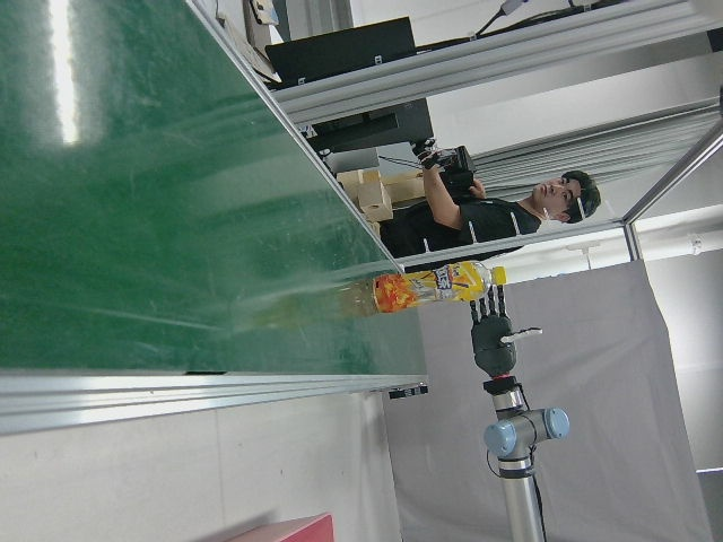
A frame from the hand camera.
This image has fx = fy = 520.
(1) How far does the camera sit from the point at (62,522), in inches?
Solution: 16.9
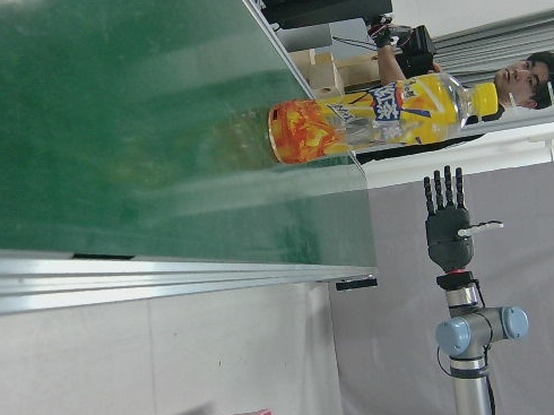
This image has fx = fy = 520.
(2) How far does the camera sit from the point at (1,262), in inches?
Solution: 6.7
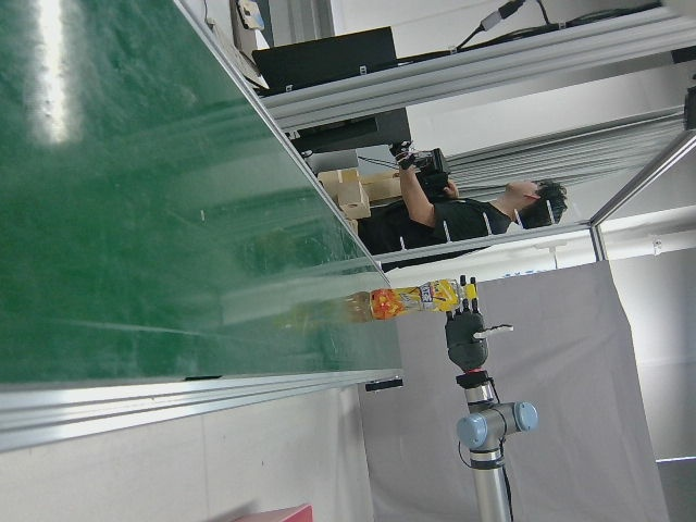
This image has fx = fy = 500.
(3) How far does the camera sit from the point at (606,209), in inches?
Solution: 62.4
